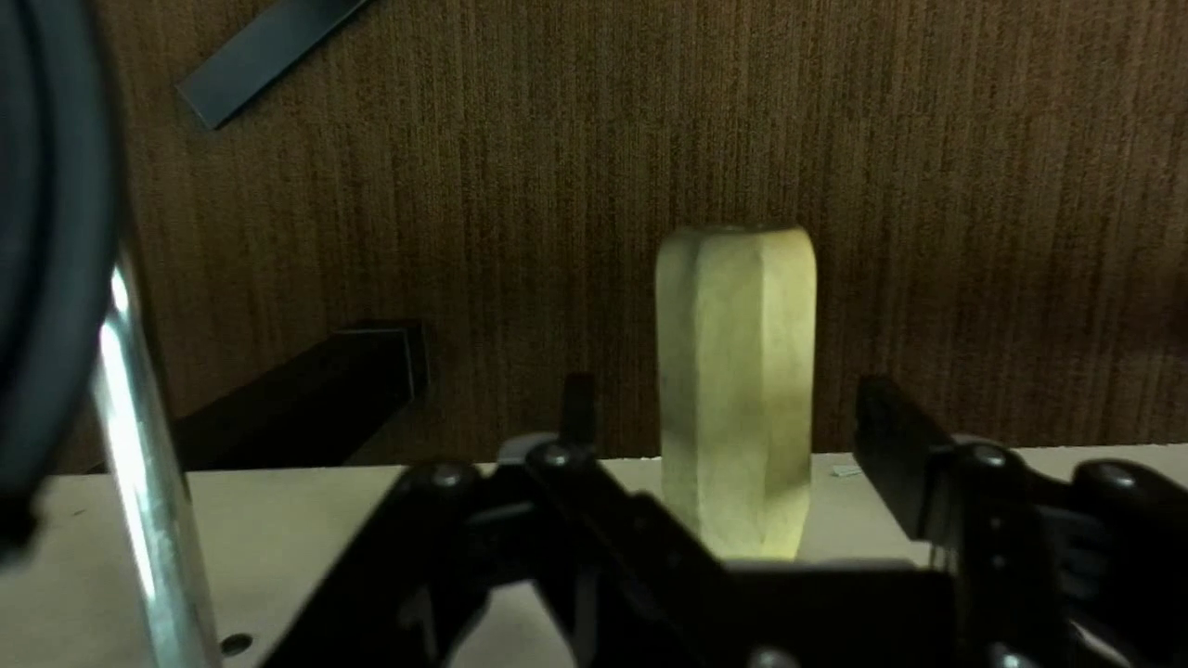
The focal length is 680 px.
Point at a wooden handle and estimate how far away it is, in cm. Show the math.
Position in the image: (739, 380)
Edge pixels: (659, 393), (812, 393)
Apparent size = 812 - 659 = 153 px
Real size: about 3.2 cm
Depth = focal length * real size / apparent size = 680 * 3.2 / 153 = 14.2 cm
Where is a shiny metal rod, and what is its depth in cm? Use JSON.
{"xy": [153, 483], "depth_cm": 16.7}
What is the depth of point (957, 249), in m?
0.966
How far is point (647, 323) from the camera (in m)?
1.003
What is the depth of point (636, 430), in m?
1.047
